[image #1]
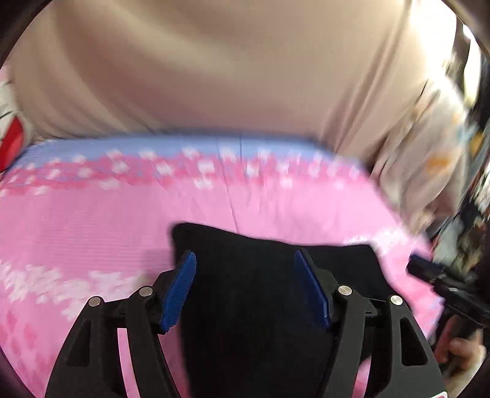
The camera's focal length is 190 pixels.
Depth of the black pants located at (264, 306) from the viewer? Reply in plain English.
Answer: 21.8 cm or so.
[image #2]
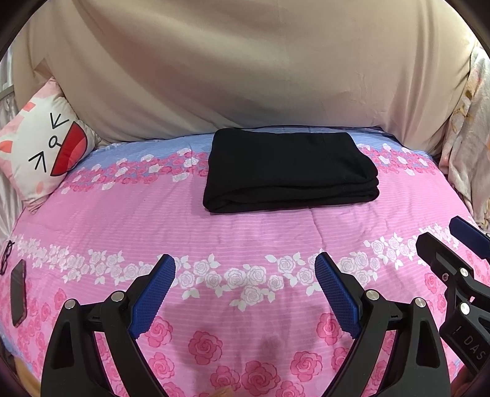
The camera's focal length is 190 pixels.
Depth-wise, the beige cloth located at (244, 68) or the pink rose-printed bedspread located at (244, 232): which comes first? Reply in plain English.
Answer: The nearer one is the pink rose-printed bedspread.
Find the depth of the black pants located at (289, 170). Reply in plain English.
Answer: 29.4 cm from the camera.
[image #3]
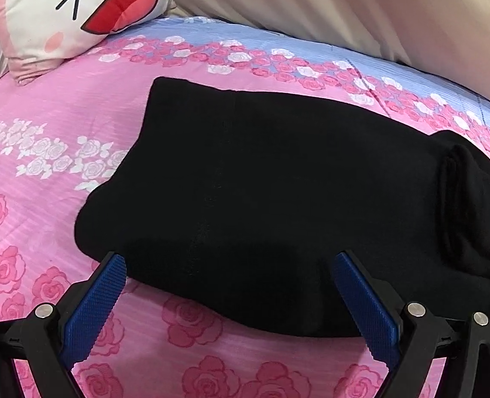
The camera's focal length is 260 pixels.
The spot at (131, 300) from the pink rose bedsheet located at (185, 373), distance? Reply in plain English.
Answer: Approximately 5.6 cm.
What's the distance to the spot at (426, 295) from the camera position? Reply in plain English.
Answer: Roughly 13.9 cm from the viewpoint.
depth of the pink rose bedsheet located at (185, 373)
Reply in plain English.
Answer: Maybe 12.3 cm.
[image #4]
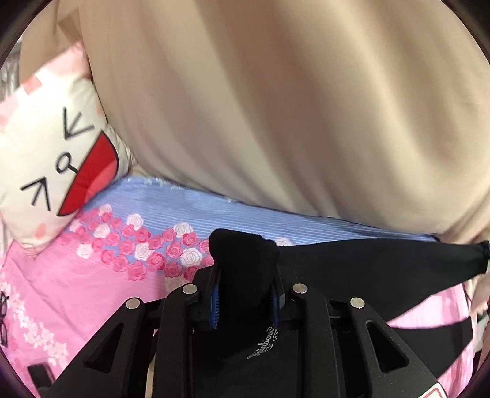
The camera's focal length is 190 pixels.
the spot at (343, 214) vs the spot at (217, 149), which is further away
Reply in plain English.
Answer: Probably the spot at (343, 214).
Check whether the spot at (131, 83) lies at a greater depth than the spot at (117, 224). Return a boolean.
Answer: false
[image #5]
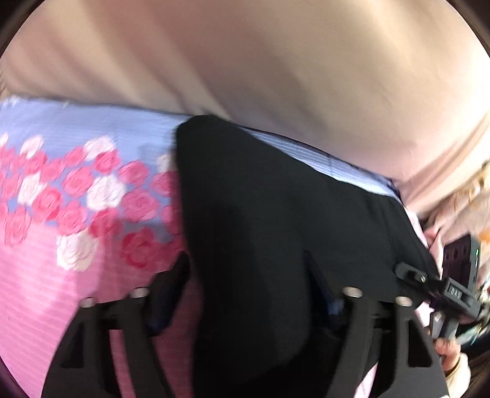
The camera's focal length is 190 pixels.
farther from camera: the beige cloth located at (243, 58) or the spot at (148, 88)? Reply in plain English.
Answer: Farther: the spot at (148, 88)
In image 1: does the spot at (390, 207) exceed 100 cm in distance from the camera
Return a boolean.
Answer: false
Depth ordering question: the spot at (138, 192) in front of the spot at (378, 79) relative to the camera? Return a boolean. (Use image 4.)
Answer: false
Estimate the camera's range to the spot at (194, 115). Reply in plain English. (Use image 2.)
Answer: Depth: 47.9 cm.
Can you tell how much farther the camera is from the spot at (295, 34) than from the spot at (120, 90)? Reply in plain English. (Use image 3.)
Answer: About 16.4 cm.
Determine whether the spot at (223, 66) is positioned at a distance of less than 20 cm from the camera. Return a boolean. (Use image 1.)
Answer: false
